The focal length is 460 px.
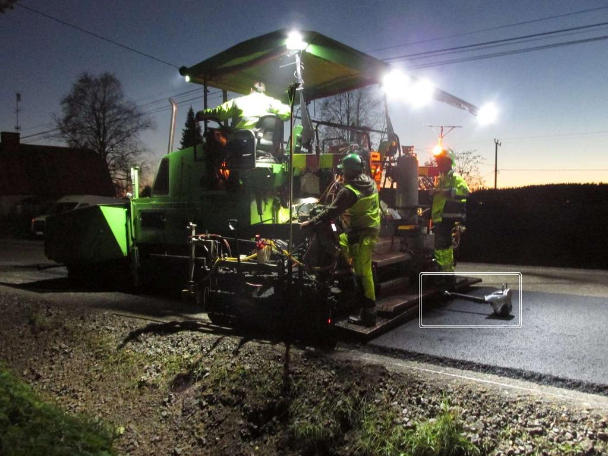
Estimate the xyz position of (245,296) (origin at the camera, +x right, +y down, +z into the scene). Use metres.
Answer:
(-0.71, 0.84, 5.62)

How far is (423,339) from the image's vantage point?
16.8 feet

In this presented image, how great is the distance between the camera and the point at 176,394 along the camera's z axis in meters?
4.57

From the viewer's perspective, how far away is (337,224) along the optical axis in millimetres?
5562

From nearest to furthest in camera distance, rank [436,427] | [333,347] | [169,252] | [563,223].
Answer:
[436,427] → [333,347] → [169,252] → [563,223]

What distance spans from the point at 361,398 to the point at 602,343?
280 cm

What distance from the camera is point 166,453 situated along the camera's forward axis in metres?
4.08

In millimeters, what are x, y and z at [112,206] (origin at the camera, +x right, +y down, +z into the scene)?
(-3384, -378, 8172)

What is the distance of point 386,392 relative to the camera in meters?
3.76

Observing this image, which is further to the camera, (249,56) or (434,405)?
(249,56)

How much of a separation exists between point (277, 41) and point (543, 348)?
4.50 meters

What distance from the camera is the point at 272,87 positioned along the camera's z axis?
321 inches

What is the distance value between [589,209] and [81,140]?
38970 millimetres

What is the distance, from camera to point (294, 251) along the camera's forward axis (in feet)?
18.3

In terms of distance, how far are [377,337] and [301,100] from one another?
2954 mm

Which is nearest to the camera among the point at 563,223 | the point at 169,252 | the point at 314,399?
the point at 314,399

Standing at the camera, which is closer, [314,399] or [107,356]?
[314,399]

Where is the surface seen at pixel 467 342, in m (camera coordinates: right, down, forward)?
(1.76, 1.23, 4.98)

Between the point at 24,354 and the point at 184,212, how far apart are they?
2852 millimetres

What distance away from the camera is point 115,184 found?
135ft

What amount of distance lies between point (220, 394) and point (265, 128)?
3710 mm

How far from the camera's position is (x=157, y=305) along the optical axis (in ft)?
23.8

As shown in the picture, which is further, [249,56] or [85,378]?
[249,56]
